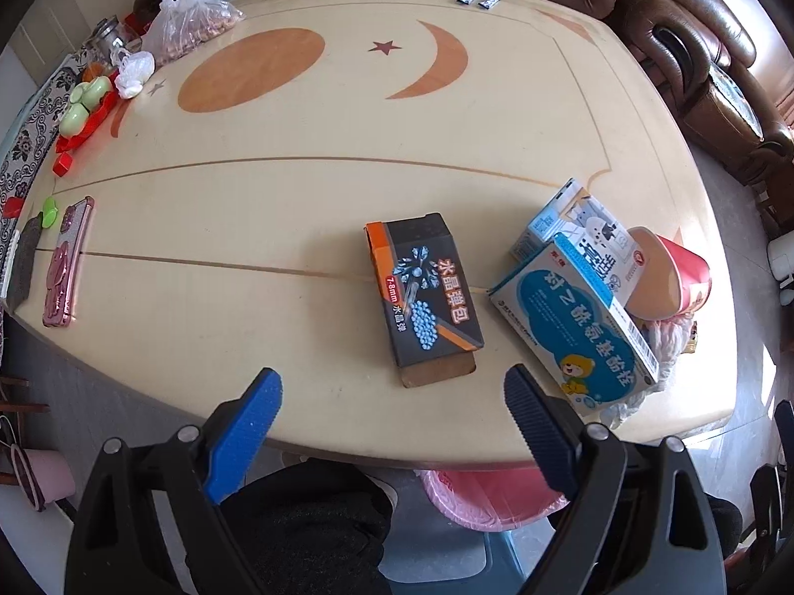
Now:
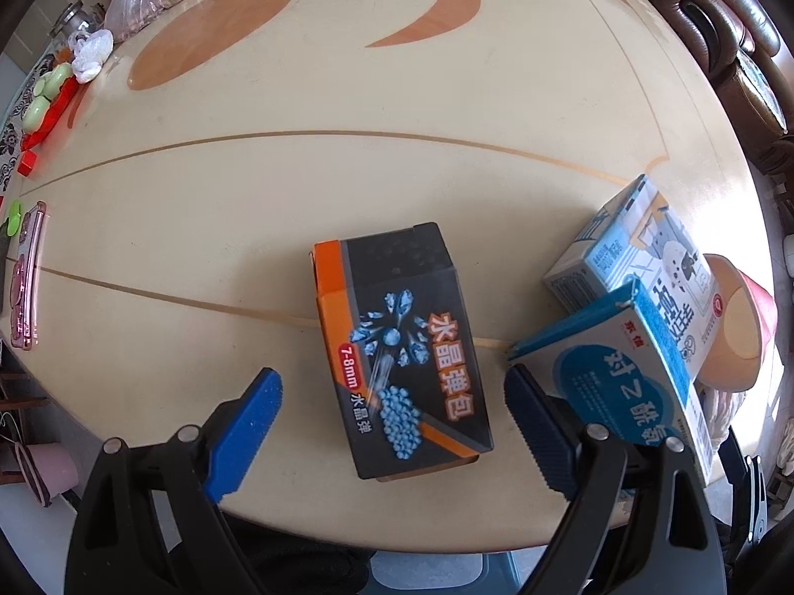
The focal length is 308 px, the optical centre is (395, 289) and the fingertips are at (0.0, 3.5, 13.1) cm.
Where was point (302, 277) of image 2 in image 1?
[354, 249]
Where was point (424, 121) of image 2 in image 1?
[428, 152]
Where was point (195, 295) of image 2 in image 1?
[268, 264]
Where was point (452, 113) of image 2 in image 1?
[446, 147]
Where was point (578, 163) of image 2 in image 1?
[534, 178]
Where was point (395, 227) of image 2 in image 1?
[414, 216]
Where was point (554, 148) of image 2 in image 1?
[516, 169]
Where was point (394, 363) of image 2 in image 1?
[419, 287]
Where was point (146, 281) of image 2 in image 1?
[220, 256]
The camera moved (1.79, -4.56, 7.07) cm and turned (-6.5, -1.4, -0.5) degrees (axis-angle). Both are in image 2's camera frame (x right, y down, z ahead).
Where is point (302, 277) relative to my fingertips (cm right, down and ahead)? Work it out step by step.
In image 1: (354, 249)
Lens distortion: small
With the camera's turn undone = (354, 249) rotated by (6.5, 1.4, 0.5) degrees = (361, 213)
Disparity in y = 213 − 277 = -64 px
Pixels from centre = 213 − 289 = -76 px
Depth = (focal length × move down − pixels from centre × move ahead) / disparity = (308 × (-4.56) − (-76) × 7.07) / (-64) = (-1404.48 − (-537.32)) / (-64) = -867.16 / (-64) = 13.5 cm
Right of the camera = (x − centre x) × depth / focal length = (302 − 395) × 13.5 / 308 = -4.1 cm
Down from the camera = (y − centre y) × depth / focal length = (277 − 289) × 13.5 / 308 = -0.5 cm
From the fingertips = (right, down, depth) − fingertips = (-4.1, -0.5, 13.5) − (0.0, 3.5, 13.1) = (-4.1, -4.0, 0.4) cm
Would the fingertips close on that exact spot? no
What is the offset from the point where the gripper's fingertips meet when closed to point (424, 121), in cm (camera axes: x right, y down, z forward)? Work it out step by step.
In image 1: (428, 152)
Lens distortion: too large to triangulate
Depth by eye ≈ 14.7 cm
Right of the camera ≈ 1.5 cm
Down from the camera ≈ -9.0 cm
From the fingertips = (right, down, depth) − fingertips = (1.5, -9.0, 14.7) − (0.0, 3.5, 13.1) = (1.5, -12.5, 1.6) cm
Would the fingertips close on that exact spot? no
